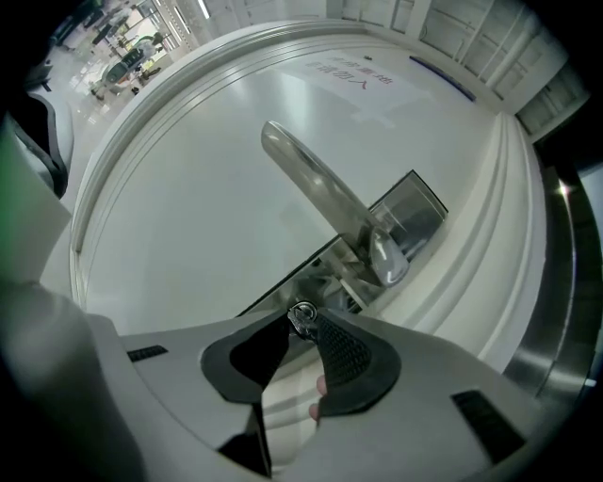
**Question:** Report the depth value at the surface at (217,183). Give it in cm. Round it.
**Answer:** 16 centimeters

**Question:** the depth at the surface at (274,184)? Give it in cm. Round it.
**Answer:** 15 centimeters

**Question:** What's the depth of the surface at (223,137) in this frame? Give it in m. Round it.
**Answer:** 0.18 meters

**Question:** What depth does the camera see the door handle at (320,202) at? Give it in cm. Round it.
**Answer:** 8 centimeters

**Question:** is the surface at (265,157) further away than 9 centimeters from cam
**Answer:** yep

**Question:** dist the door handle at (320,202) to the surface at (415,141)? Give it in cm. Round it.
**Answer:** 21 centimeters

